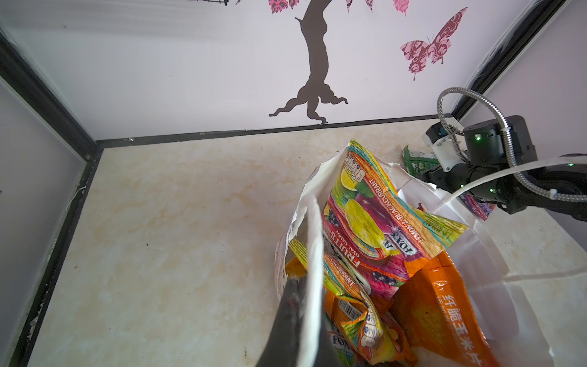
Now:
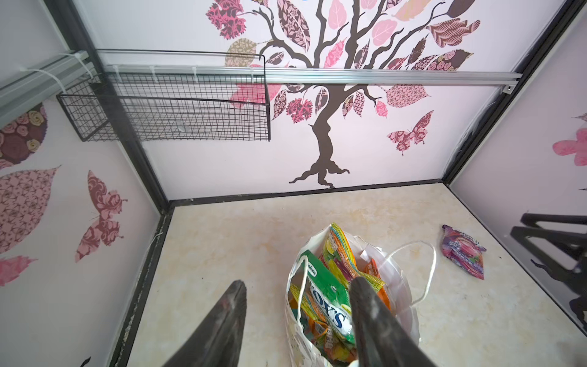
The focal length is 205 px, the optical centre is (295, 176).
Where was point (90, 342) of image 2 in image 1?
out of view
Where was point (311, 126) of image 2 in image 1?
[299, 20]
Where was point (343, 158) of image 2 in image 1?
[341, 81]
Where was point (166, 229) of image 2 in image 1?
[91, 179]
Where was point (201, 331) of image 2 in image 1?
on the gripper
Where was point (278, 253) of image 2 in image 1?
[257, 206]
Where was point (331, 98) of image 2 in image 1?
out of view
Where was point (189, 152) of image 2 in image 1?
[106, 57]
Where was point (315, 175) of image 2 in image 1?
[304, 106]
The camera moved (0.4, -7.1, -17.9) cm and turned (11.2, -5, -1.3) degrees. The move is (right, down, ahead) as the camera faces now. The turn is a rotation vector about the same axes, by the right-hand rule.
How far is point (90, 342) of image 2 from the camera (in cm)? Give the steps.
Same point in image 1: out of view, so can't triangulate
Depth by eye ≈ 42.2 cm
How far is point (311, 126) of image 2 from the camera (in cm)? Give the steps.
Same point in image 1: (299, 20)
Lens distortion: small, but non-square pixels can throw off triangulation
Depth by eye ≈ 67.9 cm
